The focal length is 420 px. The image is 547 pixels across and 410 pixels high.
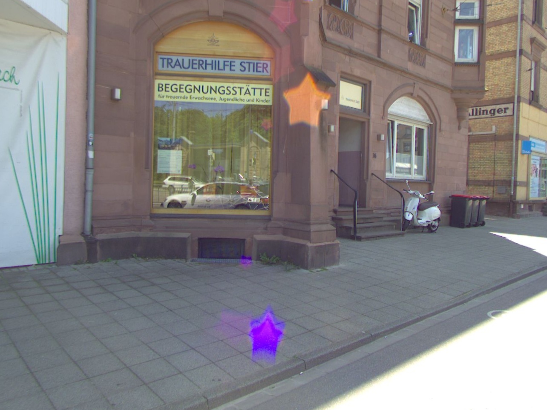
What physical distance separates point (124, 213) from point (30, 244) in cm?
146

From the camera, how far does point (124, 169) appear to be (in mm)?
6773

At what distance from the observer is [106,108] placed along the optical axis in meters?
6.50

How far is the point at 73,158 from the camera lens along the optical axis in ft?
20.4

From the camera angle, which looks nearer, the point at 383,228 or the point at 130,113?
the point at 130,113

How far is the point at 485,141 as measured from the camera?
21.0 meters

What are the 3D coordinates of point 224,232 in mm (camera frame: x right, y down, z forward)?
(-827, 443, 7085)

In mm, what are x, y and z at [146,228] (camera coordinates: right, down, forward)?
(-2094, 376, 6871)

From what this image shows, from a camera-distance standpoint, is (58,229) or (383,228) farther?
(383,228)

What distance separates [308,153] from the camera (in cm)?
693

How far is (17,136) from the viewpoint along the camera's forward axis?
566 cm

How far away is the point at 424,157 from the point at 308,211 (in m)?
8.70

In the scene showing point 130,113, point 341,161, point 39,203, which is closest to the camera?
point 39,203

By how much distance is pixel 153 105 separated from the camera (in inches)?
281

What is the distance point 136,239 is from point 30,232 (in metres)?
1.53

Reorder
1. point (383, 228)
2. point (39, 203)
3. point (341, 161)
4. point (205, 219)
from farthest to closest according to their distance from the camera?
point (341, 161) > point (383, 228) > point (205, 219) > point (39, 203)

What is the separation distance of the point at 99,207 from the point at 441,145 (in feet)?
38.0

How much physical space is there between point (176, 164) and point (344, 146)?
6090 mm

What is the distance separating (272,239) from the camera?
280 inches

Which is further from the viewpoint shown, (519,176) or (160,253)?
(519,176)

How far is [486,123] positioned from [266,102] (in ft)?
56.6

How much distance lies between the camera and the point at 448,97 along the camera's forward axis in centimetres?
1447

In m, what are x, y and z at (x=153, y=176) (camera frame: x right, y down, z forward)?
(-2.19, -0.49, 7.55)
